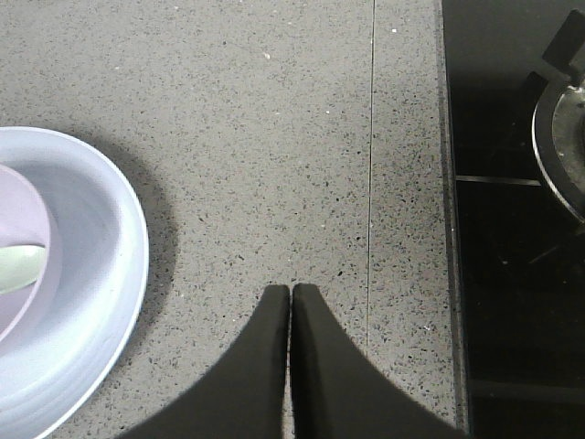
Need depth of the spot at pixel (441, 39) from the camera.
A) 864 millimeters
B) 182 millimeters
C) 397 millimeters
C)
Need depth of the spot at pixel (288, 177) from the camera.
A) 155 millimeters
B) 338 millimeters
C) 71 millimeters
B)
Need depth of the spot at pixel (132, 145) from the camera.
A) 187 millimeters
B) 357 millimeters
B)
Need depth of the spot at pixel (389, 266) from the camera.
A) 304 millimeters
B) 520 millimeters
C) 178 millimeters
A)
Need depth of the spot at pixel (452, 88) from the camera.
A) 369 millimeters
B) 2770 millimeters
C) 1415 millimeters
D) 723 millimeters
A)
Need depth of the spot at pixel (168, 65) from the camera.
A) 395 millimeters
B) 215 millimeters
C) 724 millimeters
A)
